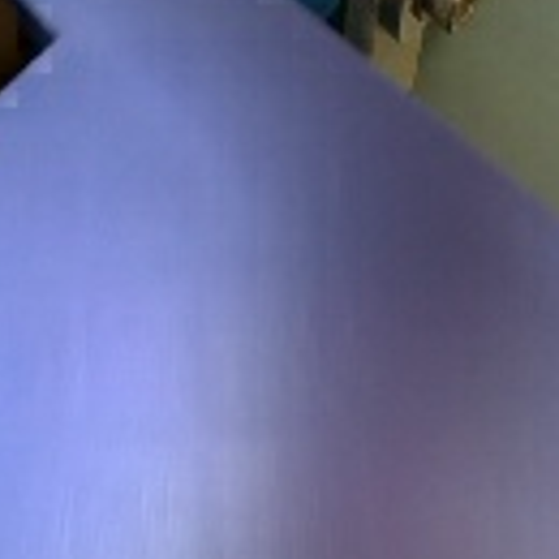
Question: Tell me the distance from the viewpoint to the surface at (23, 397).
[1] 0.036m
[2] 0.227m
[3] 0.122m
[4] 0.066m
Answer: [4]

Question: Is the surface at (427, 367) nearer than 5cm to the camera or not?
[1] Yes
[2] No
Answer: [2]

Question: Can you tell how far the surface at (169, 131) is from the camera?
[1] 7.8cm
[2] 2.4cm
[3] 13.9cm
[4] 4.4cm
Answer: [1]

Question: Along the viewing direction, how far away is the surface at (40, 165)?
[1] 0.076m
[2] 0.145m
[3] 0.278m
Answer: [1]

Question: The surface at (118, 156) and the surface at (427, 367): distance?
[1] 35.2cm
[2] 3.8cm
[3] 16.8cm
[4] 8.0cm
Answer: [2]

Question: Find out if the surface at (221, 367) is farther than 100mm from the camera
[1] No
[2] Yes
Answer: [1]

